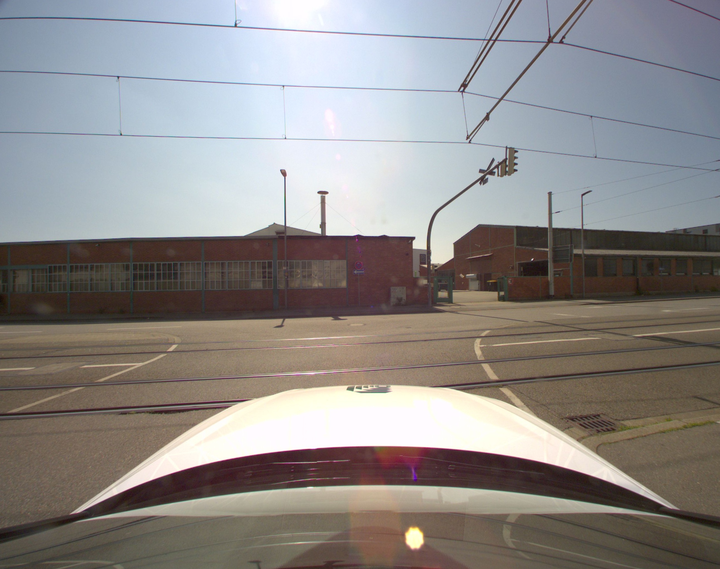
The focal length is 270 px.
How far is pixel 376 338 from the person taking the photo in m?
7.83

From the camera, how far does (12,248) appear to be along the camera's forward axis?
20.1 meters

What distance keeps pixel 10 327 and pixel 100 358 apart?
47.9 ft

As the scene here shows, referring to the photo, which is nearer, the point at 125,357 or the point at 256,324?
the point at 125,357

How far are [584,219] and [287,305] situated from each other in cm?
2631

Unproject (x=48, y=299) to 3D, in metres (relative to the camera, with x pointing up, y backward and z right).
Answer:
(-1.23, -19.68, -23.14)

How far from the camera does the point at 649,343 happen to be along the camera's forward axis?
630 cm

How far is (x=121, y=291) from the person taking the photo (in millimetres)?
19514

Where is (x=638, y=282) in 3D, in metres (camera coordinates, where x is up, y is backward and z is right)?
(0.00, -25.96, 26.38)

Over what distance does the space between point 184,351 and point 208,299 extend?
13836mm

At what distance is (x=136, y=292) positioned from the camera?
62.1 feet

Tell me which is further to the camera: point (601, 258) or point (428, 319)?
point (601, 258)

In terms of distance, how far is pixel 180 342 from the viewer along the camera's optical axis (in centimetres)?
796

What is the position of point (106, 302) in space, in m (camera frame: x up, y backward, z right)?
(-1.40, -19.15, -18.37)

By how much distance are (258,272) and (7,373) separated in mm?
14302

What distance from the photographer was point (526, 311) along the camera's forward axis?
1524 centimetres

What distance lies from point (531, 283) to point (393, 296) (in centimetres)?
1249

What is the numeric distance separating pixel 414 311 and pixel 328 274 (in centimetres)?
681

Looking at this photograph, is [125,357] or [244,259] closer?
[125,357]

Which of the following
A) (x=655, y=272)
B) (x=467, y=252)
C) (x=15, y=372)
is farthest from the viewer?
(x=467, y=252)

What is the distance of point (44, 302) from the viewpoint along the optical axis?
1970cm

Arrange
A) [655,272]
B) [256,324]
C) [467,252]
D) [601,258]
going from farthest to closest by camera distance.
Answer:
[467,252], [655,272], [601,258], [256,324]

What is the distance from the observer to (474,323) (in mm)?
10393
